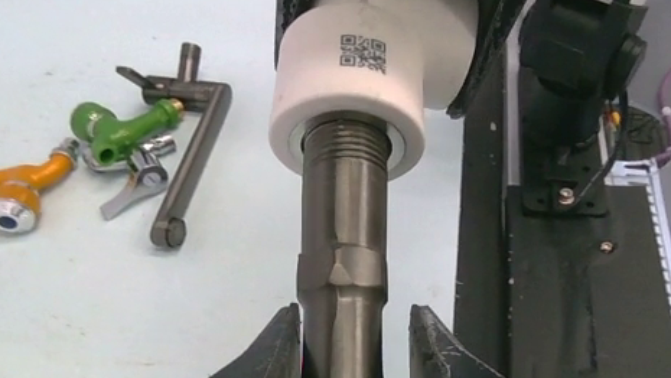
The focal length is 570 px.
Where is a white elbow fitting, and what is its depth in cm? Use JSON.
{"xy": [380, 49], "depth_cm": 13.2}
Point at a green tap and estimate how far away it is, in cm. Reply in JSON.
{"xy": [113, 137], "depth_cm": 50.6}
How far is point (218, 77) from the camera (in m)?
0.61
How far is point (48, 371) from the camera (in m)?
0.42
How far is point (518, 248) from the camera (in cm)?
45.3
